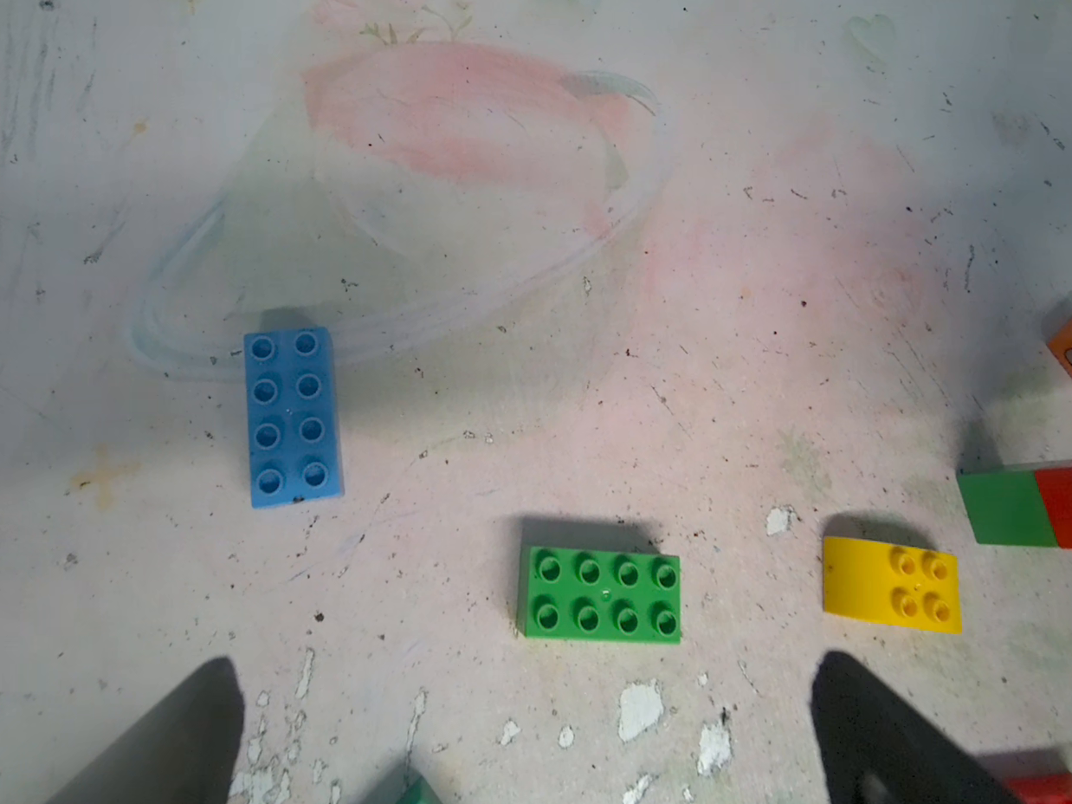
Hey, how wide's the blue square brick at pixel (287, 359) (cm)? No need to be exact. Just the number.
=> 3
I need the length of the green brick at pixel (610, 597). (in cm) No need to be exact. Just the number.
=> 6
